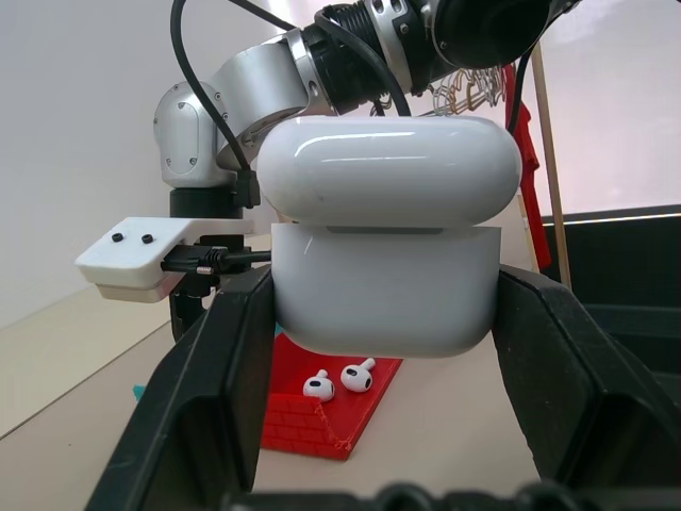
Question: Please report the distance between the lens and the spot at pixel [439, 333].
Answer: 8.7 cm

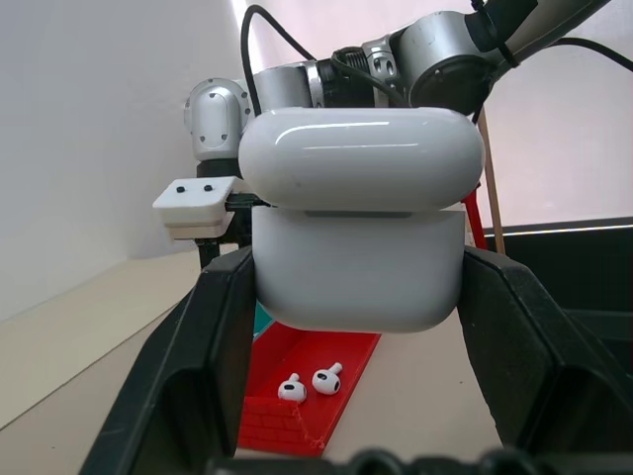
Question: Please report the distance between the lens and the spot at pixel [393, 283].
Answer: 8.7 cm

